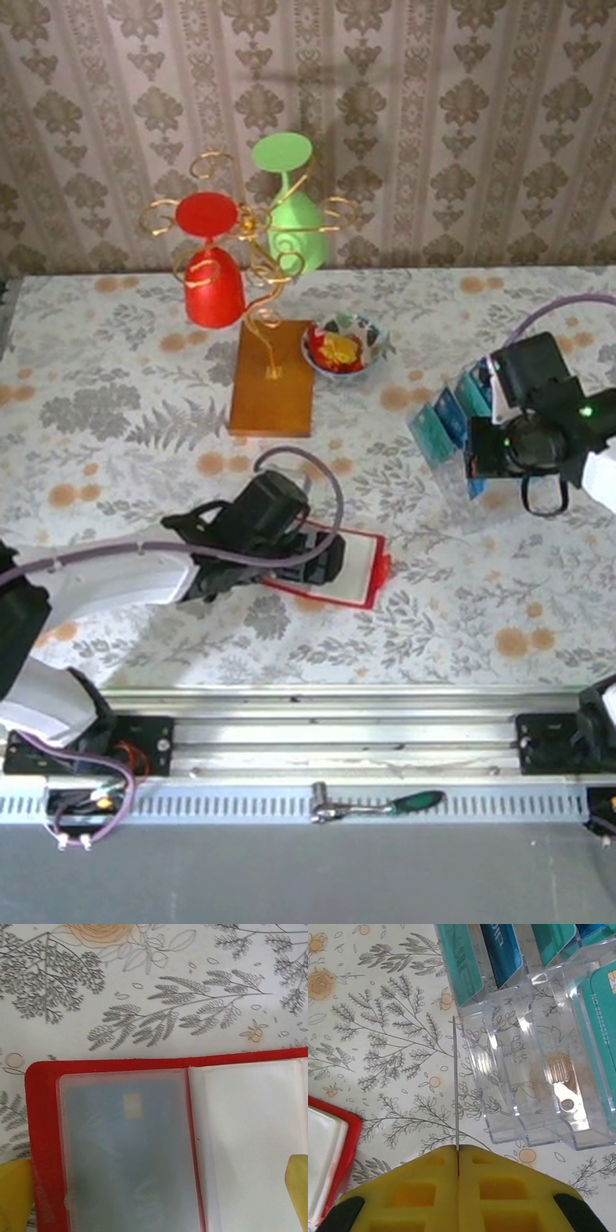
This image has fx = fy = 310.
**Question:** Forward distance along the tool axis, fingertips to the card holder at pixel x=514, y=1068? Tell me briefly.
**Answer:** 14.2 cm in the pointing direction.

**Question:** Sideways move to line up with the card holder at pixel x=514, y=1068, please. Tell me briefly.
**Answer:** 4.8 cm right, roughly.

